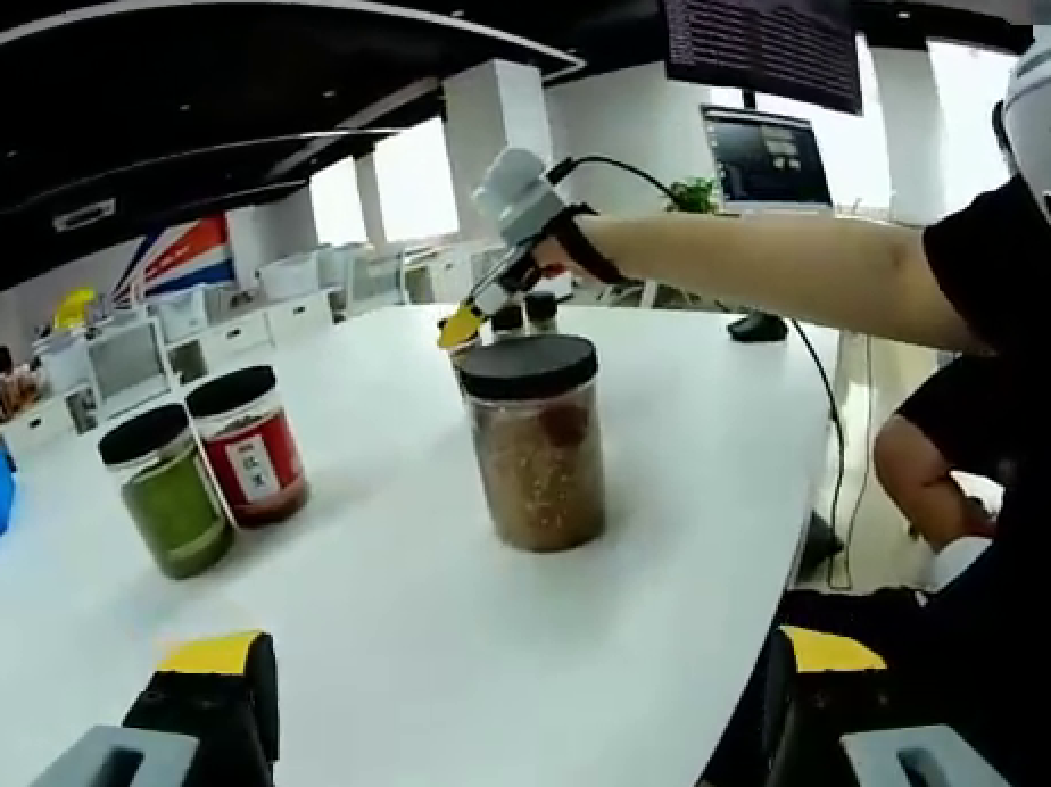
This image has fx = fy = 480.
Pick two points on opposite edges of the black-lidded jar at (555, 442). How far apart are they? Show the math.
Actual size ≈ 7.4 cm
Edge pixels: (477, 450), (599, 438)
Size in the image = sqrt((599 - 477)^2 + (450 - 438)^2) = 123 px
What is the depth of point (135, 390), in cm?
176.5
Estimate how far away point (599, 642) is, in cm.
22.9
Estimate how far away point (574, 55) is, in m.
4.028
